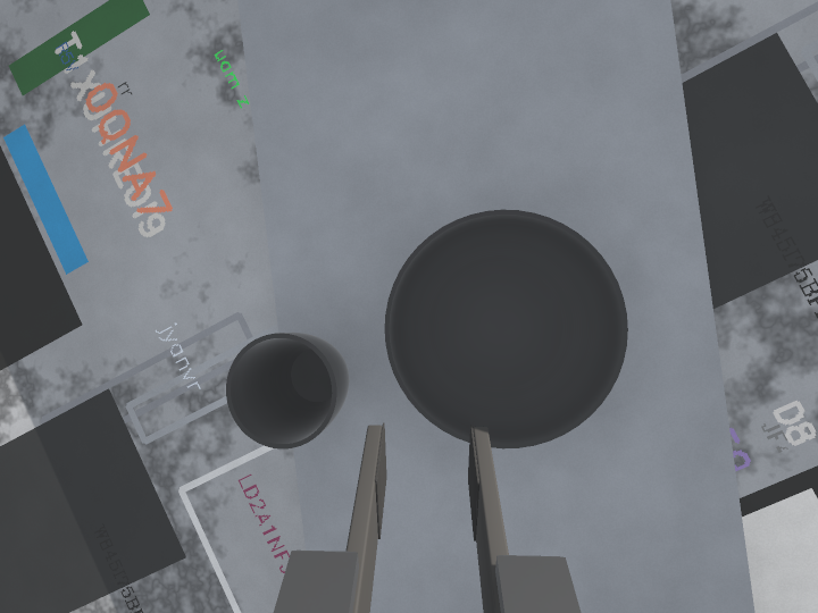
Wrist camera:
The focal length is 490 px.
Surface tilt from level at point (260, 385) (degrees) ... 80 degrees
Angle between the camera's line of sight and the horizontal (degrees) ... 82 degrees
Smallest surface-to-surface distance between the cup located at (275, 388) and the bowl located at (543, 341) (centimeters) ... 2.1 centimetres
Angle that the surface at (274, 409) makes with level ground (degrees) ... 79 degrees
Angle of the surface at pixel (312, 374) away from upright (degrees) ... 90 degrees
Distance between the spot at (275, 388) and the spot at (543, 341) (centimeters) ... 13.3 centimetres
